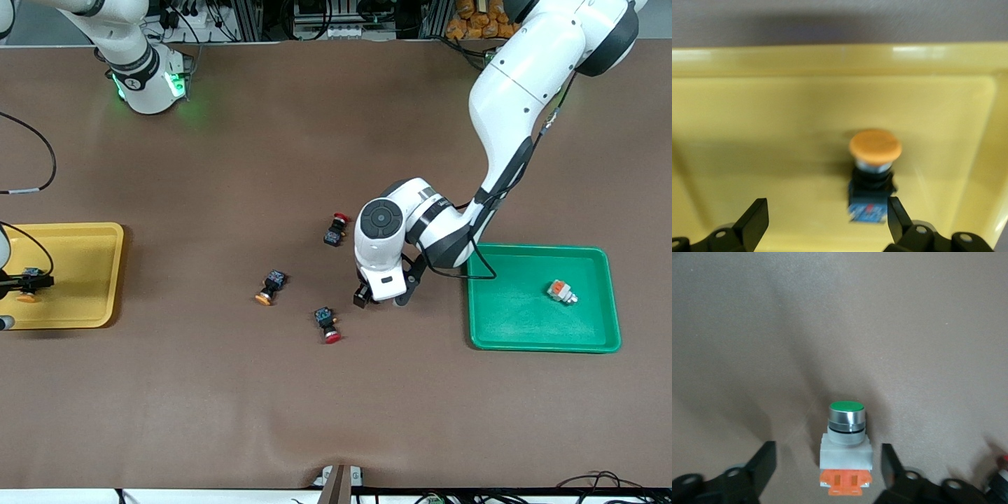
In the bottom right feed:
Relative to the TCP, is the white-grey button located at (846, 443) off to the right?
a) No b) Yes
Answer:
b) Yes
